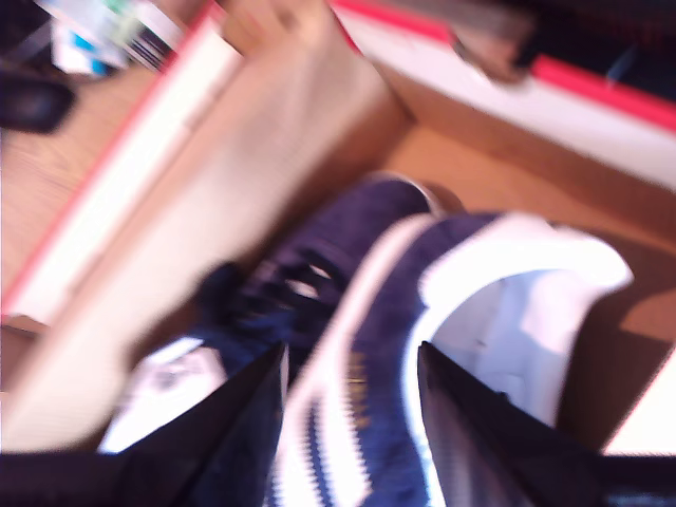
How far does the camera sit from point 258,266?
284 millimetres

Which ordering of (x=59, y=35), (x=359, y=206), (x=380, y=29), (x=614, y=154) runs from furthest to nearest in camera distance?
(x=59, y=35)
(x=359, y=206)
(x=380, y=29)
(x=614, y=154)

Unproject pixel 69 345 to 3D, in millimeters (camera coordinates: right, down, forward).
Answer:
(-141, 47, 247)

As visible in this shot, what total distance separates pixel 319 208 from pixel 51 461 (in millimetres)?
249

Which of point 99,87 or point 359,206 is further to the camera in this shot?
point 99,87

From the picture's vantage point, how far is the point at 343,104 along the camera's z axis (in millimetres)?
267

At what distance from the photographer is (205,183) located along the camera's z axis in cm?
24.4

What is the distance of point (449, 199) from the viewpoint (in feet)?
0.926

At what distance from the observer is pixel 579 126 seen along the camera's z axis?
17.9 centimetres

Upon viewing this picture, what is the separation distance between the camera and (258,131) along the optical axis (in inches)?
9.67

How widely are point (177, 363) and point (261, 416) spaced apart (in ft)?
0.506

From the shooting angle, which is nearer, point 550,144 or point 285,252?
point 550,144

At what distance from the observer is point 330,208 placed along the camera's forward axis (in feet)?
0.906

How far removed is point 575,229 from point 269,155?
0.164 metres

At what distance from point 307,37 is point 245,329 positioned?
0.489 feet

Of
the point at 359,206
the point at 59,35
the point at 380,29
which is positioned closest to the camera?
the point at 380,29

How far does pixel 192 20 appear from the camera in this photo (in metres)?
0.466

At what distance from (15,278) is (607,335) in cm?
52.2

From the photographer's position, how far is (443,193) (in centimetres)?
28.6

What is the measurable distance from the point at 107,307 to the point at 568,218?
0.243 metres

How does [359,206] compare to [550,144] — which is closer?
[550,144]

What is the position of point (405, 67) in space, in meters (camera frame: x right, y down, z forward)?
(0.030, -0.093, 0.240)

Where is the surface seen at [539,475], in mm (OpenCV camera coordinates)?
(27, 31, 67)
